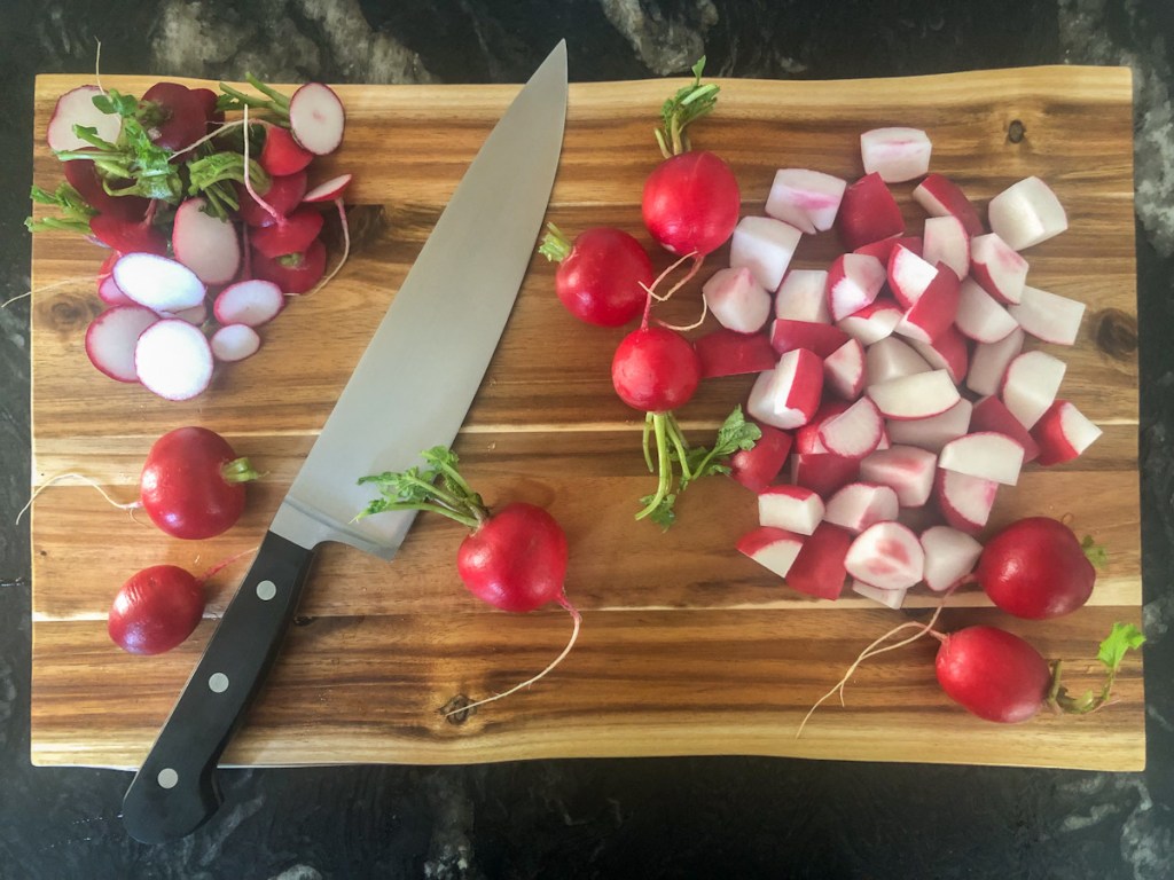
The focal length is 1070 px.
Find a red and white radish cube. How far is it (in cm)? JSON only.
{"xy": [805, 198], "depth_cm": 40.7}
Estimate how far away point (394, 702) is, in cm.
40.8
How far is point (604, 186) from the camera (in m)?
0.416
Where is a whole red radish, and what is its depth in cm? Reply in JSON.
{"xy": [1035, 570], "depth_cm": 38.5}
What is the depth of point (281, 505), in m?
0.401
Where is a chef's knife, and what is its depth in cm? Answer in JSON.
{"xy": [369, 441], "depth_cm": 40.0}
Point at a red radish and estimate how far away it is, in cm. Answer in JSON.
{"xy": [194, 484], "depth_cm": 38.9}
